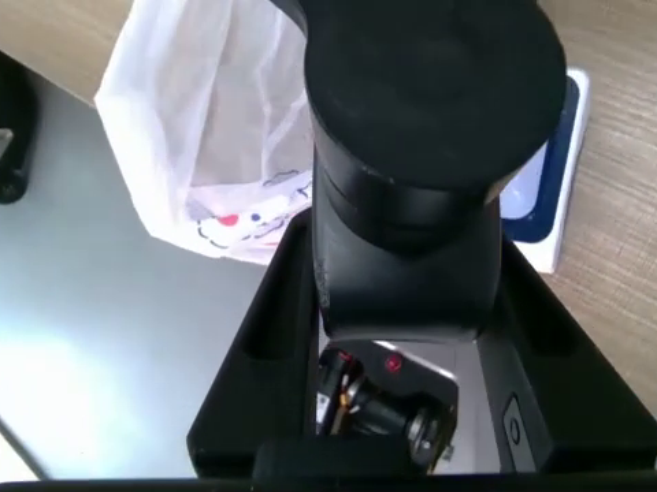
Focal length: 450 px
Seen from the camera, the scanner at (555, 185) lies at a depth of 25.7 cm.
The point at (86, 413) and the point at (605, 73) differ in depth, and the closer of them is the point at (605, 73).
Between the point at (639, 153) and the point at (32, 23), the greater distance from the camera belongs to the point at (32, 23).
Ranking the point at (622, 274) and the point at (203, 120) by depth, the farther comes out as the point at (203, 120).
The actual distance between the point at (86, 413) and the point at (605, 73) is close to 166.3 cm.
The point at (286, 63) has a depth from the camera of 35.1 cm.
